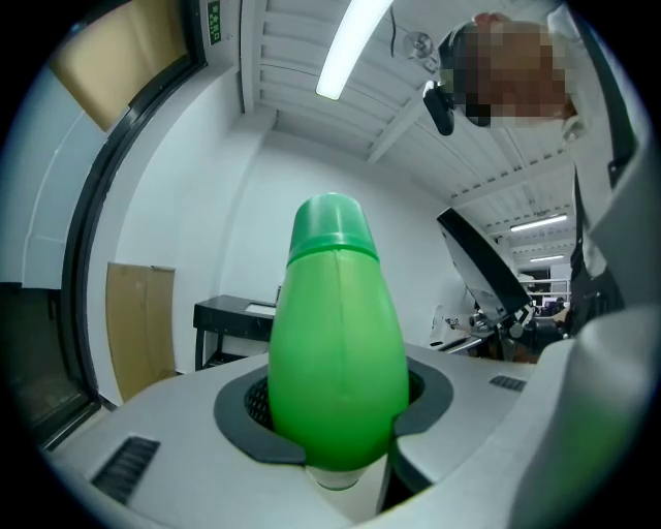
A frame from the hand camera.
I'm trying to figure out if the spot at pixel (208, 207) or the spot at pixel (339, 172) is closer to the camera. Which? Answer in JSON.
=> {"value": "spot at pixel (208, 207)"}
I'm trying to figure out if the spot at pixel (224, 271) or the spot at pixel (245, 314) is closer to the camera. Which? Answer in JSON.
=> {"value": "spot at pixel (245, 314)"}
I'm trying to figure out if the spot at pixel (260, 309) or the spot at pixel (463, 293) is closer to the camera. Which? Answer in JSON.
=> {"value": "spot at pixel (260, 309)"}
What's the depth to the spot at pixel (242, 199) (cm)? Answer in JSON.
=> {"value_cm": 127.4}
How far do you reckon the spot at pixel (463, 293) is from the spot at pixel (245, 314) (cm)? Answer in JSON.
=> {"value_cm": 313.3}
